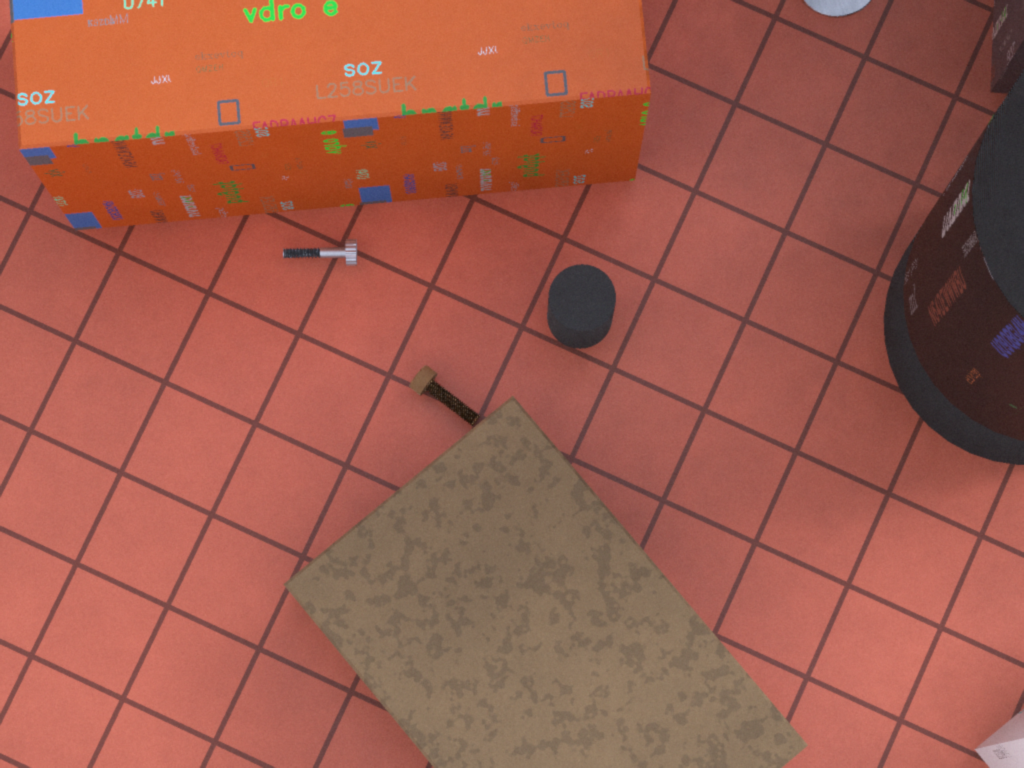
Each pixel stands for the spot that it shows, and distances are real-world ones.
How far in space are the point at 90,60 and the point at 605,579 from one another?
0.602 ft

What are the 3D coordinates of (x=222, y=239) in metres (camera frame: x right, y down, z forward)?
(-0.079, -0.039, 0.771)

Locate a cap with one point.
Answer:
(581, 306)

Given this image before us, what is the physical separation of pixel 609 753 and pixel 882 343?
0.140 m

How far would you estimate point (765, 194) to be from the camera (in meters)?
0.773

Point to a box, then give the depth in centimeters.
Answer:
[531, 623], 71.9 centimeters

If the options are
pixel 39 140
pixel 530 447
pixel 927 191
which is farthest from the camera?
pixel 927 191

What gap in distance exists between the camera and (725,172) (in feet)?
2.541

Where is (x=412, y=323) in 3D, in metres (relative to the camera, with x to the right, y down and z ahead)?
(-0.027, -0.016, 0.767)

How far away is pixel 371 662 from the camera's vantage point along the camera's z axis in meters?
0.717

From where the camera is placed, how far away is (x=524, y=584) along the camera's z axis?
72.0 centimetres

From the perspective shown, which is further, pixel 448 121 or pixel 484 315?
pixel 484 315

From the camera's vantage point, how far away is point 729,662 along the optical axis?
71.7 centimetres

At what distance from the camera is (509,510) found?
0.723 meters

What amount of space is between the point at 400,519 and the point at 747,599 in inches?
3.93

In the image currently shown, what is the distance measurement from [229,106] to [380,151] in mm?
49

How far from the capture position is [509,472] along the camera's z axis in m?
0.725

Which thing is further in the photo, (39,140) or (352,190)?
(352,190)

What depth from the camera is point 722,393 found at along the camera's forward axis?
76.4 cm
